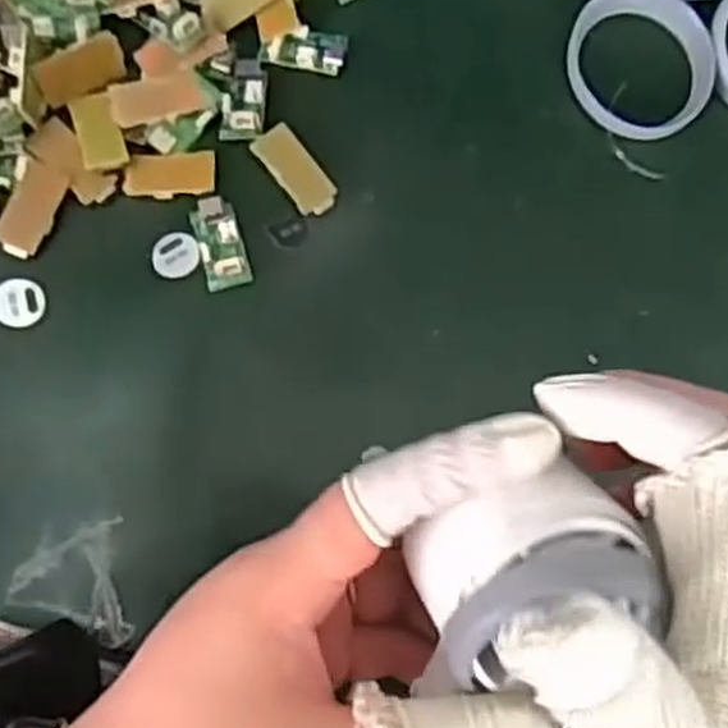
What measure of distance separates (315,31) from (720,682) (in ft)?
0.909

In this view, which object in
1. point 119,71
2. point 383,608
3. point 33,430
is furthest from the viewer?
point 119,71

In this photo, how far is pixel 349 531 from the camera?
0.234m

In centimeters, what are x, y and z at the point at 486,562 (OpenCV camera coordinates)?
(3.0, 4.8, 22.7)

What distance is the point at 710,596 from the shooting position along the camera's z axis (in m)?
0.210

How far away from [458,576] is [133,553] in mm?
141

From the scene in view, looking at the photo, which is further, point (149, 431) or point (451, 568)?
point (149, 431)

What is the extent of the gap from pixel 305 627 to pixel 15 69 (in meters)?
0.226

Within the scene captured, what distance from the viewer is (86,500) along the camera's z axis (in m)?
0.334

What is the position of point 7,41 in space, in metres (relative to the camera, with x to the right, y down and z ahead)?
(-0.118, -0.106, 0.361)

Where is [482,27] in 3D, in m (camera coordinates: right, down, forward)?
(0.047, -0.128, 0.387)

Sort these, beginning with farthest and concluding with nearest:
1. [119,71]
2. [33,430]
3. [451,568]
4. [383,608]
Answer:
[119,71] > [33,430] > [383,608] > [451,568]

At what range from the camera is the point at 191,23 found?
1.228 feet

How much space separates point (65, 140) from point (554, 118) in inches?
7.08

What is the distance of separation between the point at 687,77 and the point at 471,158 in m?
0.100

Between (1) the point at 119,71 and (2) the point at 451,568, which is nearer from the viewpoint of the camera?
(2) the point at 451,568

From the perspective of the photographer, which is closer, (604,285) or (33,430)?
(33,430)

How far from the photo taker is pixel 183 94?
1.212 feet

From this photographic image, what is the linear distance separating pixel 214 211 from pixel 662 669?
9.03 inches

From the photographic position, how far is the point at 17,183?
359mm

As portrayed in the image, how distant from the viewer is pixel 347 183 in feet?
1.193

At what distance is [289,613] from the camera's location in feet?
0.770

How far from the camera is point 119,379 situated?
0.346 metres
